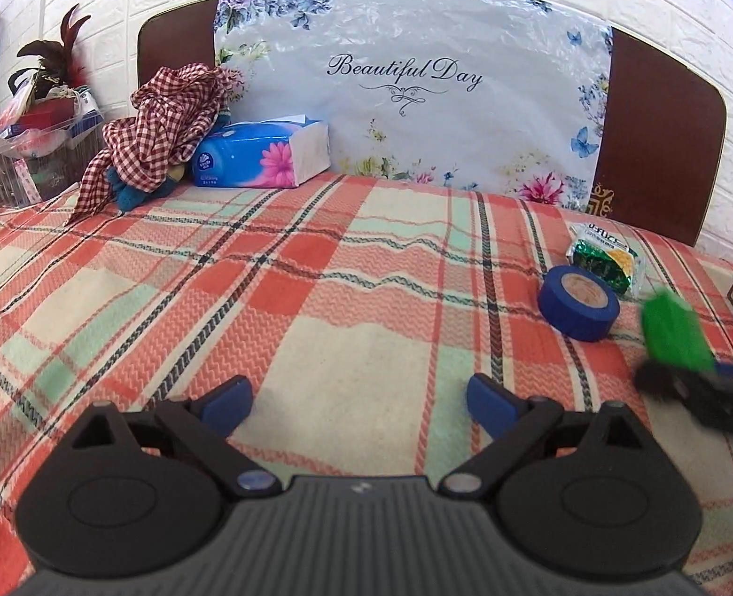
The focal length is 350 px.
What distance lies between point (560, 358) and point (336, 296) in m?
0.134

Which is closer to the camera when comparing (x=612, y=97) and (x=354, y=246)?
(x=354, y=246)

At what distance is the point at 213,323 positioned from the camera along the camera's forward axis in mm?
180

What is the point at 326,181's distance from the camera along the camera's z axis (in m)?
0.365

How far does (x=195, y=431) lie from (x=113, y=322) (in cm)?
15.0

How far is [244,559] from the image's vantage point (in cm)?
4.0

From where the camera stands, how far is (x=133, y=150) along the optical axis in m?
0.263

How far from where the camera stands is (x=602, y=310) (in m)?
0.182

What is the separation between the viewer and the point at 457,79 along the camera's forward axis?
32.4 cm

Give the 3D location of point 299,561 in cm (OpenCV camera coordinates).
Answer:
(-1.0, 3.9, 4.1)

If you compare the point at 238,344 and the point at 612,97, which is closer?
the point at 238,344

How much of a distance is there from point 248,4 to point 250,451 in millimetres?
476

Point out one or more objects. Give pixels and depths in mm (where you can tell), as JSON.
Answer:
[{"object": "plaid blanket", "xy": [349, 257], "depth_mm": 238}, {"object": "blue tissue pack", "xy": [262, 156], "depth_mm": 324}, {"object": "red-checked cloth", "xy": [161, 130], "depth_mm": 281}, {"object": "flowered plastic bag", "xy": [415, 88], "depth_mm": 340}, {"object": "dark brown headboard", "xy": [650, 149]}]

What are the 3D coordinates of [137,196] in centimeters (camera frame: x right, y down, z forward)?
(-23.7, -10.6, 29.8)

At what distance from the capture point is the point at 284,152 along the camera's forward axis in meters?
0.319

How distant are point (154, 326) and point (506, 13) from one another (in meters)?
0.438

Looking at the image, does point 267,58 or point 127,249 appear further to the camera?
point 267,58

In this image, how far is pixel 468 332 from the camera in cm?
18.5
